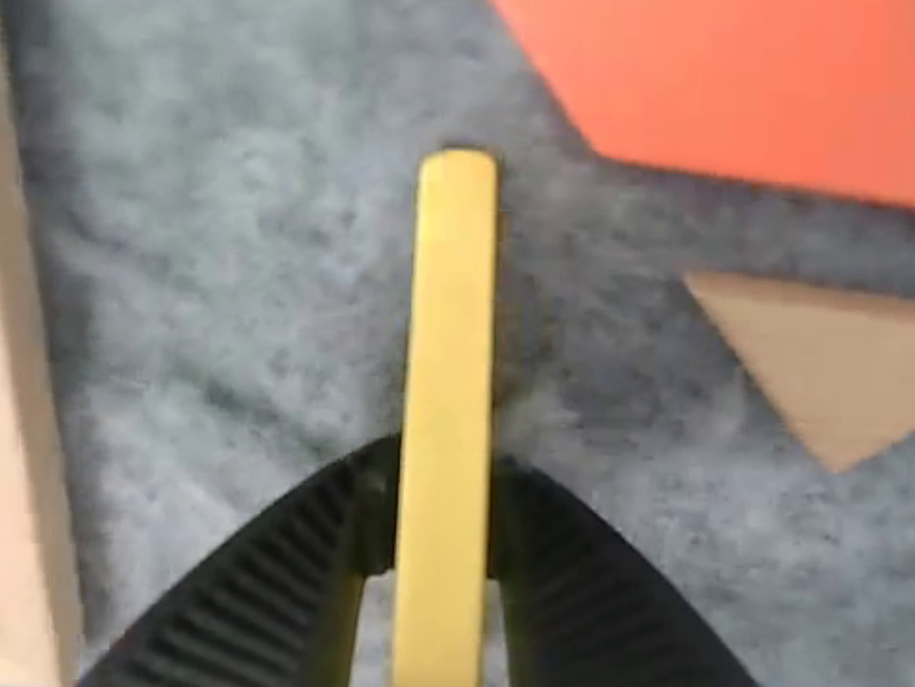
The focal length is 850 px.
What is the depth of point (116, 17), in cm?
9.4
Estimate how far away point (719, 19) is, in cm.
8.5
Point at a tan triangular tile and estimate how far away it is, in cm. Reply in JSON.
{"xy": [878, 361], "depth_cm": 10.3}
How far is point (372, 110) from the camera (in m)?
0.098
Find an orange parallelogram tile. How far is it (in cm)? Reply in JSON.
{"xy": [717, 38], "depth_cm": 8.6}
